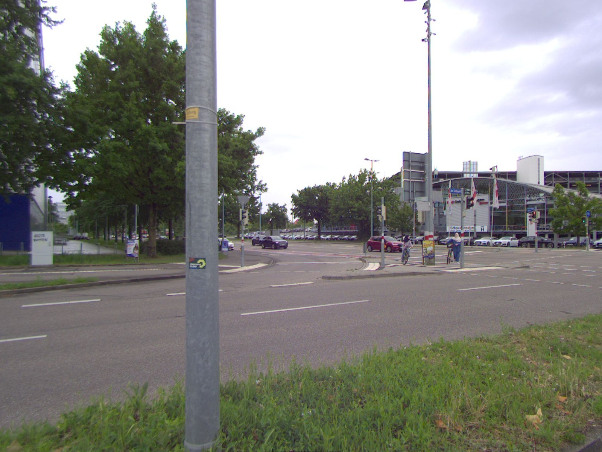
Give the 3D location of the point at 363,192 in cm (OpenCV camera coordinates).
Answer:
(1078, -548, 6352)

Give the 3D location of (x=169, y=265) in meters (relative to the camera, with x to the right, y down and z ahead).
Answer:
(-6.28, 1.81, 17.77)

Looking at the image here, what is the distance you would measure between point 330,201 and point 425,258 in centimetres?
4280

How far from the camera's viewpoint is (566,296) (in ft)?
28.2

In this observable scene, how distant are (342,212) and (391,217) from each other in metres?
9.12

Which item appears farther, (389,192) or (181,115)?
(389,192)

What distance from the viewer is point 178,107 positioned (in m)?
2.07

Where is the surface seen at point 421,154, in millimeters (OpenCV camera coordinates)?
(7251, -4129, 22190)

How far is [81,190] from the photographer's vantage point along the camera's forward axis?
22466mm

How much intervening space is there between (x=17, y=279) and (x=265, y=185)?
93.8 ft

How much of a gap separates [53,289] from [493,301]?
11043mm

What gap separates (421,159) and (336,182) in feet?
132

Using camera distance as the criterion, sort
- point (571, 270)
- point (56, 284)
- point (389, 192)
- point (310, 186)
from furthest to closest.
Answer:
point (310, 186) > point (389, 192) > point (571, 270) > point (56, 284)

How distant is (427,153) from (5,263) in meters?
20.5

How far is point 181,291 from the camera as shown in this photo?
375 inches

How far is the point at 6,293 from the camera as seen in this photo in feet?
32.6

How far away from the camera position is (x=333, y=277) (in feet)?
39.9

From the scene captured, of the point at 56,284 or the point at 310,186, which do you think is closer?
the point at 56,284

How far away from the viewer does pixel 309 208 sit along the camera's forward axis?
238 ft

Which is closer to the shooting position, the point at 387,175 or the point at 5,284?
the point at 5,284

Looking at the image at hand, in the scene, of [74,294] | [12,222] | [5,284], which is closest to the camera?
[74,294]

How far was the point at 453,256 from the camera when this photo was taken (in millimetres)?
20566

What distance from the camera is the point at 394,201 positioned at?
5613 centimetres
